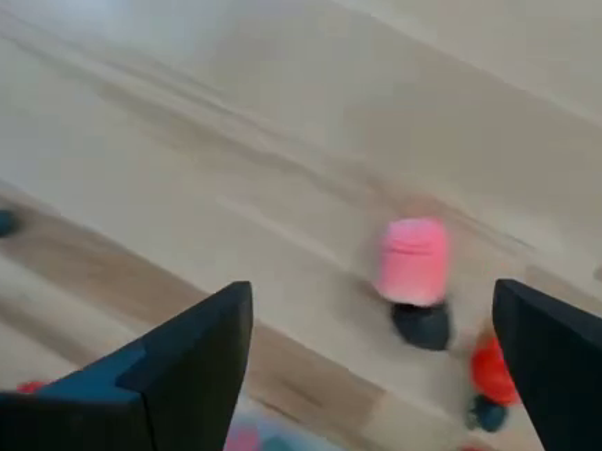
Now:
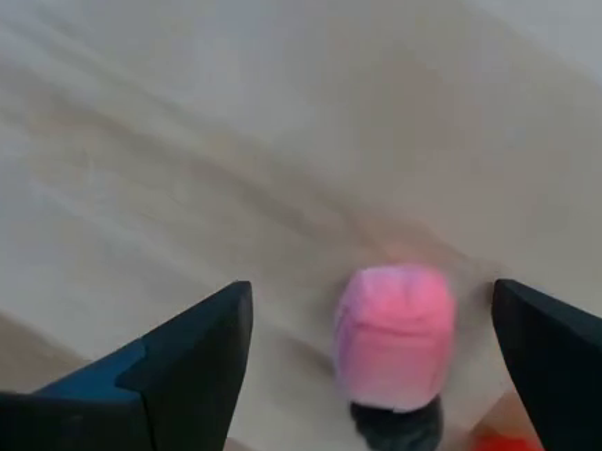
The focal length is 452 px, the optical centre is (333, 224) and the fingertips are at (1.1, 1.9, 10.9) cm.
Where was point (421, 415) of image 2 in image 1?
[434, 313]
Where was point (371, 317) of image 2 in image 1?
[394, 245]
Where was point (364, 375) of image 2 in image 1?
[392, 282]
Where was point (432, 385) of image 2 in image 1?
[437, 287]
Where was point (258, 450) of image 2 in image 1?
[324, 354]
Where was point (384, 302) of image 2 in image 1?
[402, 236]
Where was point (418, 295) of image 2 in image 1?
[425, 233]
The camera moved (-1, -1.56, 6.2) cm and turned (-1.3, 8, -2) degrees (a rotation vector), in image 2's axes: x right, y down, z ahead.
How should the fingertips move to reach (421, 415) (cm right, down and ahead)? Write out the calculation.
Same point in image 1: (434, 313)
Lens distortion: small
Corrected for the turn = (434, 313) rotated by (1.3, -8, 2) degrees = (366, 303)
Parallax in y = 303 - 415 = -112 px
Pixels from centre = 303 - 224 = 79 px
Depth = (focal length * move down - pixels from centre * move ahead) / parallax = (452 * (-1.56) - 79 * 6.2) / (-112) = (-705.12 - 489.8) / (-112) = -1194.92 / (-112) = 10.7 cm
Right of the camera = (x - centre x) * depth / focal length = (421 - 333) * 10.7 / 452 = 2.1 cm
Down from the camera = (y - centre y) * depth / focal length = (415 - 224) * 10.7 / 452 = 4.5 cm
From the fingertips = (right, down, depth) - fingertips = (2.1, 4.5, 10.7) - (1.1, 1.9, 10.9) = (1.0, 2.6, -0.2) cm
Is that point where the fingertips would close? no
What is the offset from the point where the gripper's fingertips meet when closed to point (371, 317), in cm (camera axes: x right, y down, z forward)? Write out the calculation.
Same point in image 1: (394, 245)
Lens distortion: small
Corrected for the turn = (394, 245) rotated by (1.3, -8, 2) degrees = (330, 236)
Parallax in y = 236 - 317 = -81 px
Pixels from centre = 236 - 224 = 12 px
Depth = (focal length * move down - pixels from centre * move ahead) / parallax = (452 * (-1.56) - 12 * 6.2) / (-81) = (-705.12 - 74.4) / (-81) = -779.52 / (-81) = 9.6 cm
Right of the camera = (x - centre x) * depth / focal length = (371 - 333) * 9.6 / 452 = 0.8 cm
Down from the camera = (y - centre y) * depth / focal length = (317 - 224) * 9.6 / 452 = 2.0 cm
From the fingertips = (right, down, depth) - fingertips = (0.8, 2.0, 9.6) - (1.1, 1.9, 10.9) = (-0.3, 0.1, -1.3) cm
Is that point where the fingertips would close? yes
